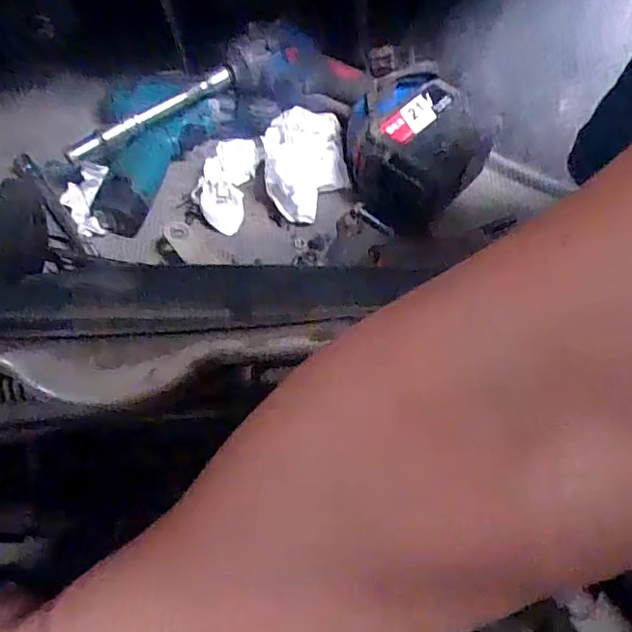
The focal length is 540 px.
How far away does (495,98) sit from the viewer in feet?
1.617

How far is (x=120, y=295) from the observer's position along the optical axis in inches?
9.03

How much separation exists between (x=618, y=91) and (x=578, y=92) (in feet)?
0.596

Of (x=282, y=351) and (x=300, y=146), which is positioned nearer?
(x=282, y=351)

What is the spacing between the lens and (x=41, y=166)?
1.662ft

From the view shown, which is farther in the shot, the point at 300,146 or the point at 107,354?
the point at 300,146

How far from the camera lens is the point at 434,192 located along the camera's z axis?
51.5 cm

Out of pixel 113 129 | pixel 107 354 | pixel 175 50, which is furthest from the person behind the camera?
pixel 175 50

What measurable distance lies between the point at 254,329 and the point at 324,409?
0.068 m

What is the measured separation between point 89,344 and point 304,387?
3.97 inches

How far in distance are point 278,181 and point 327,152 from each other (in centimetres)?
6.5

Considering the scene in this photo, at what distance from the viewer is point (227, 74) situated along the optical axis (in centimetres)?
51.1

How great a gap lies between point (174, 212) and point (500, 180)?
318 mm

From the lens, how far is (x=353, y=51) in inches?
21.21

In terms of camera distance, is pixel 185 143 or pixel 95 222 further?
pixel 185 143

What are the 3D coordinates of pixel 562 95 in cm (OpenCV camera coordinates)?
(23.3, -20.8, 50.6)

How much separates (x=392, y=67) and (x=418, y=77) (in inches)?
3.61

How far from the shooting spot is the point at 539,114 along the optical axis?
0.503m

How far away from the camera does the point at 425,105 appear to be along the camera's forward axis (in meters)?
0.475

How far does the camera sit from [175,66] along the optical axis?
21.45 inches

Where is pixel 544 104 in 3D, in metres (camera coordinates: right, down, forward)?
(0.214, -0.198, 0.503)

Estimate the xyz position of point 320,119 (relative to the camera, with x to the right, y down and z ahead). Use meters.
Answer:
(0.004, -0.187, 0.510)

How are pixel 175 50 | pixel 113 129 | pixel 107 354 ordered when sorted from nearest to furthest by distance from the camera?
pixel 107 354, pixel 113 129, pixel 175 50
